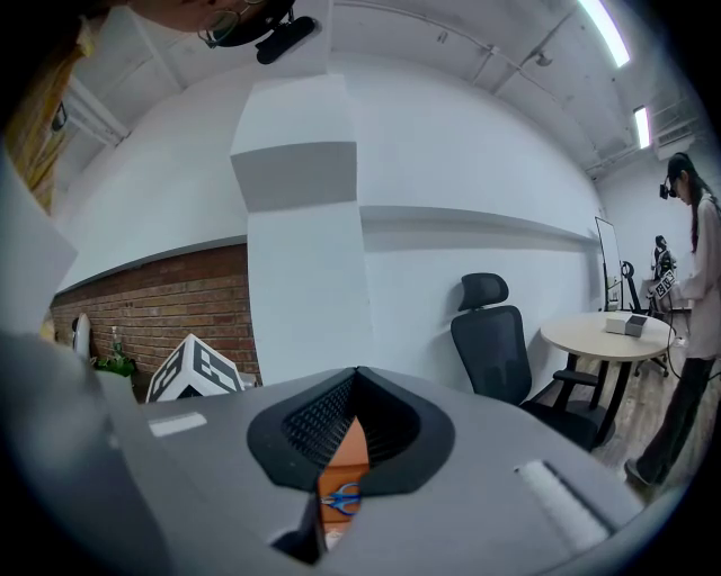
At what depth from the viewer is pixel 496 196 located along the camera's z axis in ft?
2.342

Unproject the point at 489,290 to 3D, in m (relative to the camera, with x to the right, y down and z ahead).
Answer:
(0.670, 0.032, 0.750)

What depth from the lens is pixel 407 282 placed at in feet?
2.563

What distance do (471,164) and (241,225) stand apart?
1154 mm

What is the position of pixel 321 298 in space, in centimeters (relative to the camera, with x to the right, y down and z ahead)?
(-12.5, 4.7, 55.5)

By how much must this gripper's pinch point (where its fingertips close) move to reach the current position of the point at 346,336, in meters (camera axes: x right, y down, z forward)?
(-0.036, 0.125, 0.454)

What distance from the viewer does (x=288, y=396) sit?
0.205ft

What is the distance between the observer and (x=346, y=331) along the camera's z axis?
1.841ft

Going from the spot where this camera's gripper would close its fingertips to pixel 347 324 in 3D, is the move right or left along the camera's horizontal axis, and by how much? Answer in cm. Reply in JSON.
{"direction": "left", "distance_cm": 3.2}

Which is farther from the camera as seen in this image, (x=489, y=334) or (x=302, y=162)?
(x=489, y=334)

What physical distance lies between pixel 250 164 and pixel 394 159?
572 mm

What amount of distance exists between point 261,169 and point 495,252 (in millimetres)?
1234

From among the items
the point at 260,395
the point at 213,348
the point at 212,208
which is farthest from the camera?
the point at 213,348

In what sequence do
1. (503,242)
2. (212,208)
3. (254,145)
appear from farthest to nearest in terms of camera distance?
(503,242) > (212,208) > (254,145)

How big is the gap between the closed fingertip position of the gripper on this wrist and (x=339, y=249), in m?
0.496

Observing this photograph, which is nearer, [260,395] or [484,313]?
[260,395]

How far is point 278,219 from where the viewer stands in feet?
1.789

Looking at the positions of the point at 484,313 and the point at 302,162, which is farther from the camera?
the point at 484,313

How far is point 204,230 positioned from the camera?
557 mm

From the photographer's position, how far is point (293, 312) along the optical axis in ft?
1.780

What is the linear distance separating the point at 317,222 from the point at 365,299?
12.47 inches

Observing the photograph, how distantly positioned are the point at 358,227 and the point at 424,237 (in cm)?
39.5

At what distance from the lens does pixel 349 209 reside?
577mm

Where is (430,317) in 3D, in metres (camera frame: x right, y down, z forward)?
(0.352, 0.164, 0.790)

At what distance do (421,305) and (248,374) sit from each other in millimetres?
879

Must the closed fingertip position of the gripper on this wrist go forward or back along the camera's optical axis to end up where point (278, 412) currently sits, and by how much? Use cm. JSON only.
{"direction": "back", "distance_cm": 5.6}

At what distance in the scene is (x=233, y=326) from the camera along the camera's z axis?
2.246 ft
